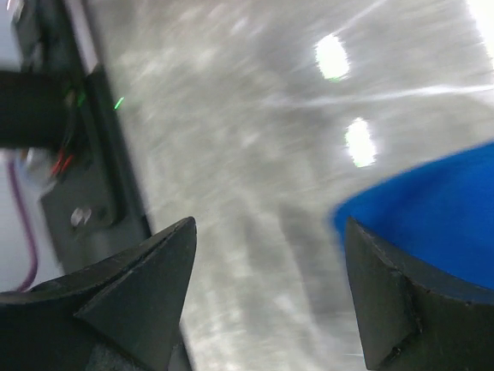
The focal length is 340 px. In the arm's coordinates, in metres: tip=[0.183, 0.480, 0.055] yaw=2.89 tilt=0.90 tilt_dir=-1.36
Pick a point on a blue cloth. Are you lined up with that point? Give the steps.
Blue cloth: at (467, 212)
Where the gripper would land if lowered vertically: (306, 212)
Offset right in the picture ≈ 0.076 m
Offset up in the picture ≈ 0.008 m
Picture right, in the arm's axes = (cos(yaw), sin(yaw)) = (cos(2.89), sin(2.89)) = (-0.969, 0.249)
Picture up, in the arm's axes = (-sin(yaw), cos(yaw)) = (-0.249, -0.969)
Move = offset right × picture right + offset up × picture up = 0.076 × (-0.969, 0.249) + 0.008 × (-0.249, -0.969) = (-0.076, 0.011) m
Goal = tip + move = (0.183, 0.480) + (-0.076, 0.011) = (0.107, 0.491) m
Length of the move = √((-0.076)² + 0.011²) = 0.077 m
Lined up (within 0.02 m)? 0.077 ≥ 0.02, so no
